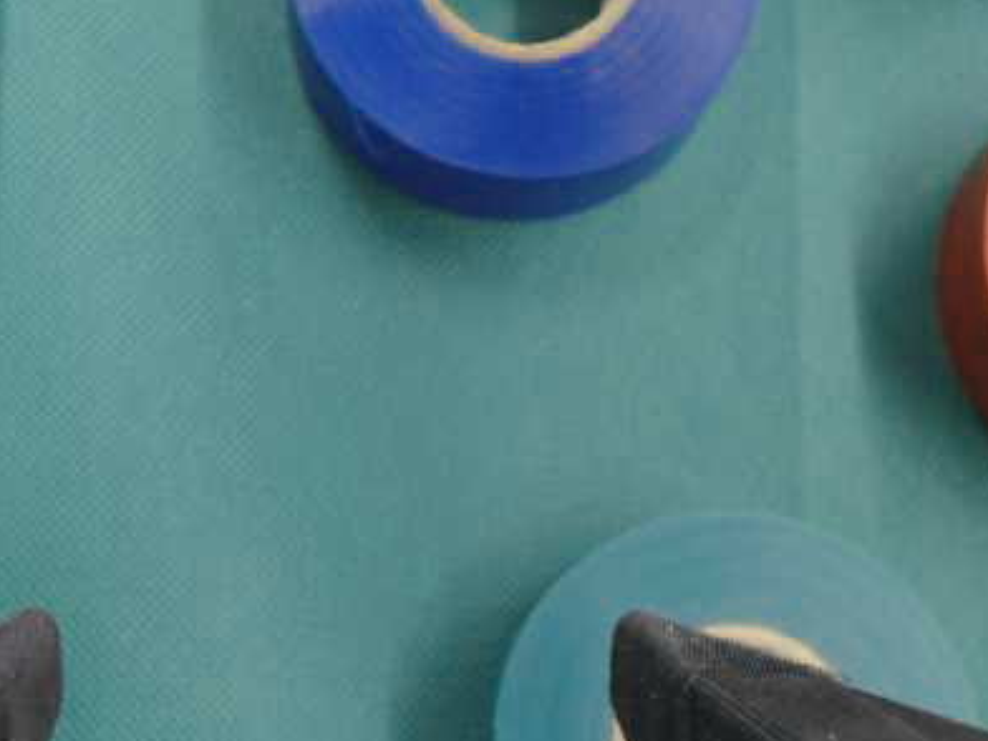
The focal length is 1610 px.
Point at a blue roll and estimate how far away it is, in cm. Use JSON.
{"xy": [495, 129], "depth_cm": 24.5}
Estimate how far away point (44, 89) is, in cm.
26.2
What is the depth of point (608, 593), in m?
0.233
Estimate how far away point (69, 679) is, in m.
0.245
